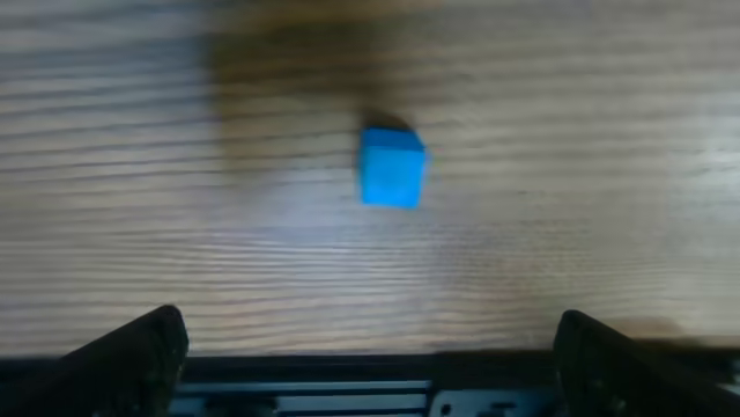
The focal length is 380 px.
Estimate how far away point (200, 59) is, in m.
0.151
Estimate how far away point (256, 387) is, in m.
0.229
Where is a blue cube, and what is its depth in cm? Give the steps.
Location: (391, 148)
Edges: (359, 165), (423, 170)
Size in pixels = √((423 - 359)² + (170 - 165)²) = 64 px
True size ≈ 2.6 cm
Depth = focal length × true size / size in pixels = 380 × 2.6 / 64 = 15.4 cm
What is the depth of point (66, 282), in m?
0.197
